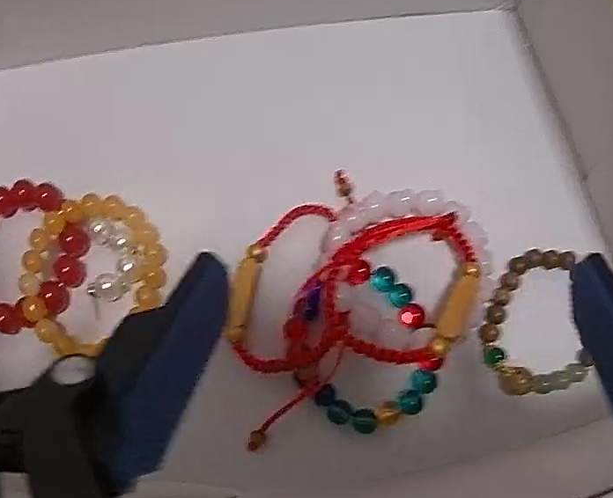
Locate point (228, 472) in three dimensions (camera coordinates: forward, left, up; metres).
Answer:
(0.201, 0.033, -0.089)

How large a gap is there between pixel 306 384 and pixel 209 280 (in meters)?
0.110

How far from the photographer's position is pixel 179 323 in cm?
9.7

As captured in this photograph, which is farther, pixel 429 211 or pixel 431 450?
pixel 429 211

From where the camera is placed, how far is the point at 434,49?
26.2cm

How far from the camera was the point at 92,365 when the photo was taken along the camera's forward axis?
83 mm

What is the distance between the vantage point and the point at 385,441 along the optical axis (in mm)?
201

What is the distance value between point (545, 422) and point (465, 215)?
0.097 meters

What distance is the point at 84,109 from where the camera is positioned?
26.0 cm

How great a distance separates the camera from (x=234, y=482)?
19.9cm

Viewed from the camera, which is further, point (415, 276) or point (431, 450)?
point (415, 276)

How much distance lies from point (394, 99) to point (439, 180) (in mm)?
48

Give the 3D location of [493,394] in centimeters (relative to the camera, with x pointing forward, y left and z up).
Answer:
(20.4, -7.1, -6.1)

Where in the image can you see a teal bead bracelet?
(358, 417)

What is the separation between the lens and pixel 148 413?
3.27 inches

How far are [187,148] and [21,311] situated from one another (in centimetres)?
11.0

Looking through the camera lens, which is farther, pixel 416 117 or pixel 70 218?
pixel 416 117

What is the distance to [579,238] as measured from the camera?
0.223m
